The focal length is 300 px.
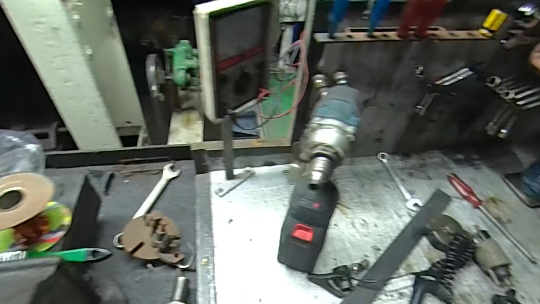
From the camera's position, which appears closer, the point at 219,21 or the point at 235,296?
the point at 219,21

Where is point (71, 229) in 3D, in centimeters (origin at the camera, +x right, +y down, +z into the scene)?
(-32.0, 12.4, 48.0)

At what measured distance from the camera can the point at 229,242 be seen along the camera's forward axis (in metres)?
0.60

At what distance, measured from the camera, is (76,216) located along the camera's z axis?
1.627 feet

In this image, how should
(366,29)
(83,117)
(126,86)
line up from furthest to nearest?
(126,86) > (83,117) > (366,29)

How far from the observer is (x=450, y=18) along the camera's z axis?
1.730 ft

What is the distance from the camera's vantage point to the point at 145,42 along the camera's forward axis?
7.901ft

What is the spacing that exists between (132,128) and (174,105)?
0.28m

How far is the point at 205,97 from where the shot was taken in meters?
0.46

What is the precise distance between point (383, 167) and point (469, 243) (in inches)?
9.95

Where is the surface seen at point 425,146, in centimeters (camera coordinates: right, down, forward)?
(42.0, -1.5, 80.1)

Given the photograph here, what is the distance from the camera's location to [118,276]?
570 mm

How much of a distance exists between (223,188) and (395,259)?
0.39m

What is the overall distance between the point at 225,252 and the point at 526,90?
0.69 metres

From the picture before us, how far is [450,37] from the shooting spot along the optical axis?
0.52 m

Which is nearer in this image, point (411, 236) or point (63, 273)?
point (63, 273)

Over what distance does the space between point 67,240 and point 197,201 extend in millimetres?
257

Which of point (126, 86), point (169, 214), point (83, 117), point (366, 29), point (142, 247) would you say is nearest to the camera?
point (366, 29)

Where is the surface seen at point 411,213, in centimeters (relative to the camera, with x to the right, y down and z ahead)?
(31.9, 13.8, 67.2)

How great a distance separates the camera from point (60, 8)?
589mm

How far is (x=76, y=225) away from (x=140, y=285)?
0.536 ft

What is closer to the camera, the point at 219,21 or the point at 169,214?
the point at 219,21

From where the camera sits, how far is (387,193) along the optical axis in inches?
28.04
